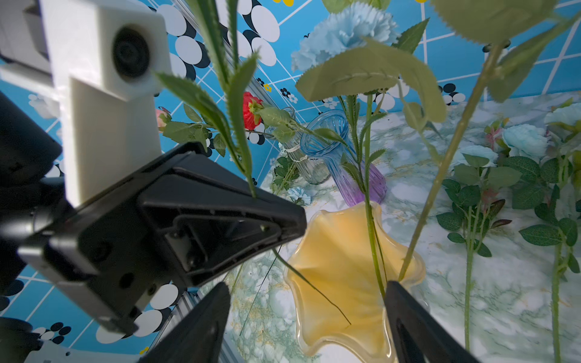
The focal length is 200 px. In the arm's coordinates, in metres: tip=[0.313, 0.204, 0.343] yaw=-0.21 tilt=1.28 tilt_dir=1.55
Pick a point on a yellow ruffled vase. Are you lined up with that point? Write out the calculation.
Yellow ruffled vase: at (339, 266)
Going straight down, the gripper lands at: (377, 332)
Gap right in the picture ~ -0.047 m
Gap up in the picture ~ 0.076 m
Picture right, in the arm's axes = (cos(yaw), sin(yaw)) = (cos(-0.21), sin(-0.21)) = (0.978, -0.208)
Picture up, in the arm's axes = (-sin(yaw), cos(yaw)) = (0.208, 0.978)
Move = gap right * picture right + gap up * picture up = -0.047 * (0.978, -0.208) + 0.076 * (0.208, 0.978) = (-0.030, 0.084) m
New position = tip + move = (0.313, 0.204) + (-0.030, 0.084) = (0.283, 0.288) m
Distance to move = sqrt((-0.030)**2 + 0.084**2) = 0.089 m
Lined up (within 0.02 m)? 0.089 >= 0.02, so no
